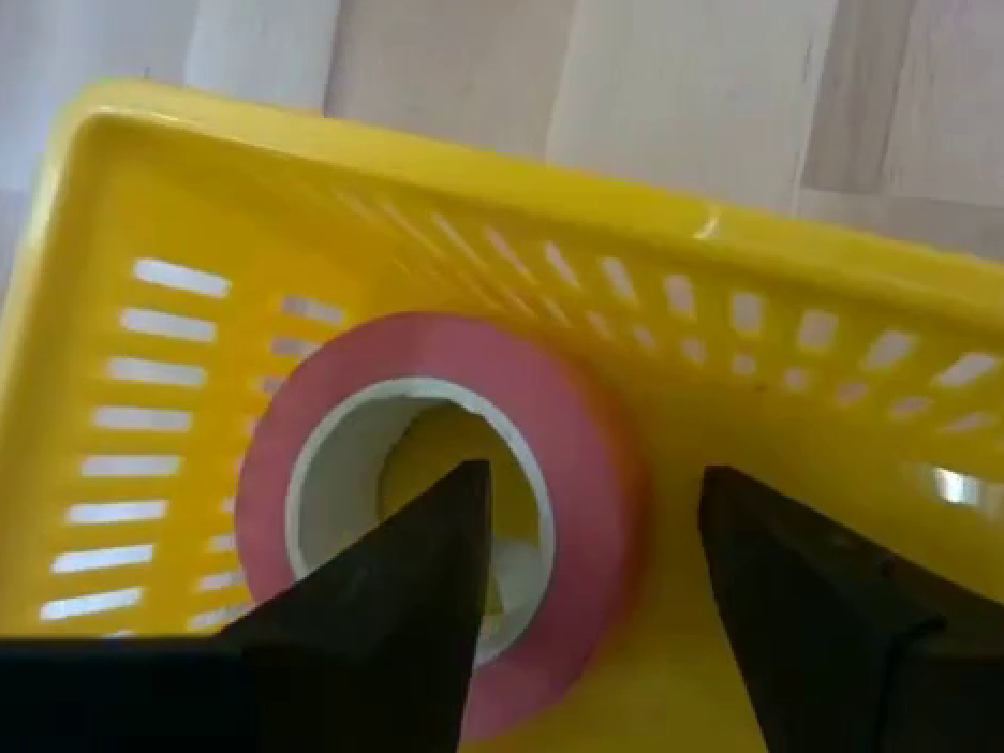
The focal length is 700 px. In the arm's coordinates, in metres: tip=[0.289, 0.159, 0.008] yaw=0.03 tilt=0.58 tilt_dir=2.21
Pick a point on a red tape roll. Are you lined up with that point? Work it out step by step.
Red tape roll: at (408, 363)
Going straight down, the gripper lands at: (599, 493)
Gap right in the image ≈ -0.021 m
Gap up in the image ≈ 0.019 m
Image right, in the arm's axes = (cos(yaw), sin(yaw)) = (cos(0.03), sin(0.03)) = (1.000, 0.030)
Image up, in the arm's axes = (-sin(yaw), cos(yaw)) = (-0.030, 1.000)
Move = gap right × image right + gap up × image up = -0.021 × (1.000, 0.030) + 0.019 × (-0.030, 1.000) = (-0.022, 0.018) m
Target = tip + move = (0.289, 0.159) + (-0.022, 0.018) = (0.267, 0.177) m
Distance to move = √((-0.022)² + 0.018²) = 0.028 m
Lined up (within 0.02 m)? 0.028 ≥ 0.02, so no
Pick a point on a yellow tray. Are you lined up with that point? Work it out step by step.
Yellow tray: at (179, 305)
Going straight down, the gripper lands at: (599, 493)
Gap right in the image ≈ -0.047 m
Gap up in the image ≈ 0.026 m
Image right, in the arm's axes = (cos(yaw), sin(yaw)) = (cos(0.03), sin(0.03)) = (1.000, 0.030)
Image up, in the arm's axes = (-sin(yaw), cos(yaw)) = (-0.030, 1.000)
Move = gap right × image right + gap up × image up = -0.047 × (1.000, 0.030) + 0.026 × (-0.030, 1.000) = (-0.048, 0.025) m
Target = tip + move = (0.289, 0.159) + (-0.048, 0.025) = (0.241, 0.184) m
Distance to move = √((-0.048)² + 0.025²) = 0.054 m
Lined up (within 0.02 m)? 0.054 ≥ 0.02, so no
